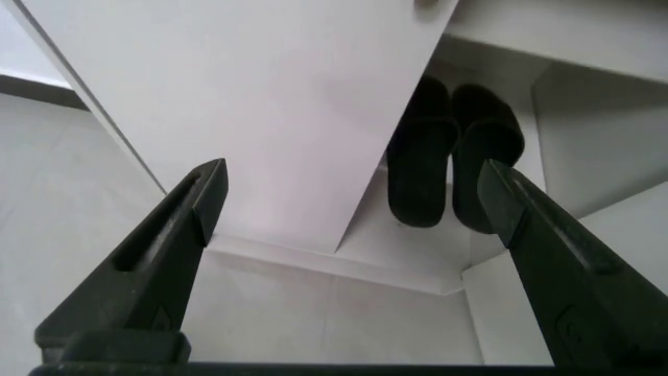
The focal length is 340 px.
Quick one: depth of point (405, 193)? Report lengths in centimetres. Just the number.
37.1
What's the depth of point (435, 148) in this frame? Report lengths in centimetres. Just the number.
37.8
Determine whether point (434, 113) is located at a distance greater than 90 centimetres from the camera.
No.
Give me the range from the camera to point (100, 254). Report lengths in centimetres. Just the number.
62.0
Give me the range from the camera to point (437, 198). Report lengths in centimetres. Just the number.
36.8
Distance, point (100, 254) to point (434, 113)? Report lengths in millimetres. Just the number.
624
